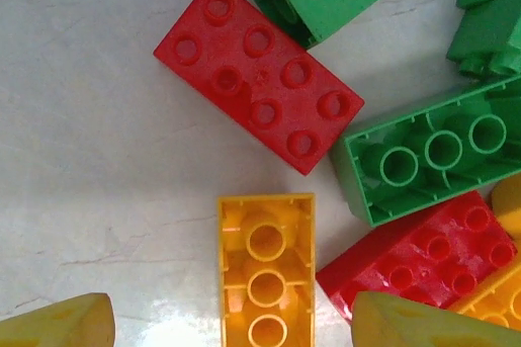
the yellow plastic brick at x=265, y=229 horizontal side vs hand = Right.
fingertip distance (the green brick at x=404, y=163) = 79 millimetres.
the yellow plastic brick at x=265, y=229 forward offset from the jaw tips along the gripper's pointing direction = 45 millimetres.
